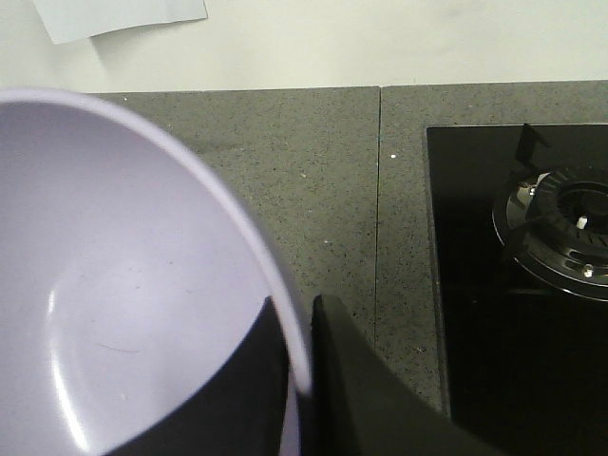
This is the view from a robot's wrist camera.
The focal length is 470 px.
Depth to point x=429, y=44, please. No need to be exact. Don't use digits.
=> Six hundred thirty-five millimetres
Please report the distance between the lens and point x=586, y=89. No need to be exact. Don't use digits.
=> Six hundred thirty-two millimetres
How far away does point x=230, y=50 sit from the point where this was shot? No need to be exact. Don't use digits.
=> Six hundred seventy-nine millimetres
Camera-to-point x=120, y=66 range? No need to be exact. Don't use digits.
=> Seven hundred twenty-two millimetres
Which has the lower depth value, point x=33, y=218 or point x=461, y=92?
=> Point x=33, y=218
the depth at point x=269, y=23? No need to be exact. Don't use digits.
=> Six hundred forty-two millimetres
